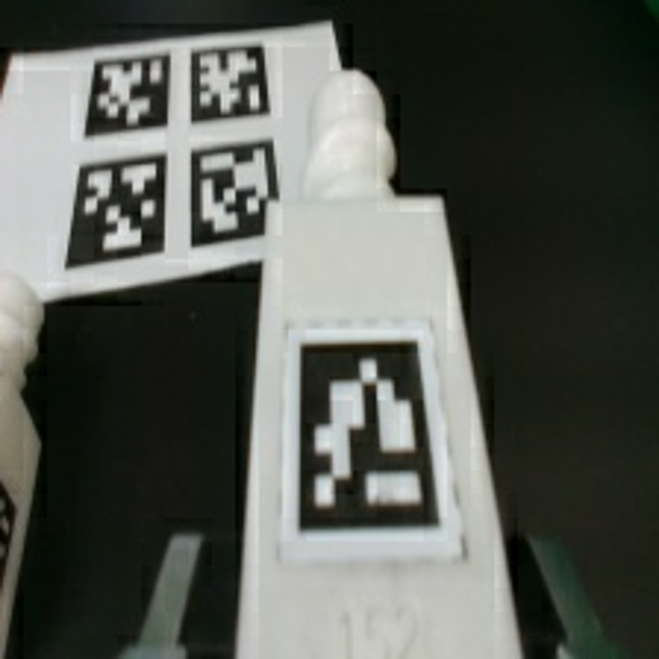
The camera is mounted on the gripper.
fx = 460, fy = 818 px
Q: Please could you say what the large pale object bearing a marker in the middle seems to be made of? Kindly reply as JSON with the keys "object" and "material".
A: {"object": "large pale tapered object with a marker", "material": "seems to be plastic"}
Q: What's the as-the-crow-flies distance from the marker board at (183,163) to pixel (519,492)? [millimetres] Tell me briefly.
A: ~200mm
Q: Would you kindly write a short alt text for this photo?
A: A pale tapered object with a rounded, twisted-looking tip and a black-and-white marker on its face rests on a dark surface near a sheet of similar markers.
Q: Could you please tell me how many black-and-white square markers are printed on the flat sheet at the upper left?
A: Four markers
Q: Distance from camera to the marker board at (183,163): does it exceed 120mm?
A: Yes.
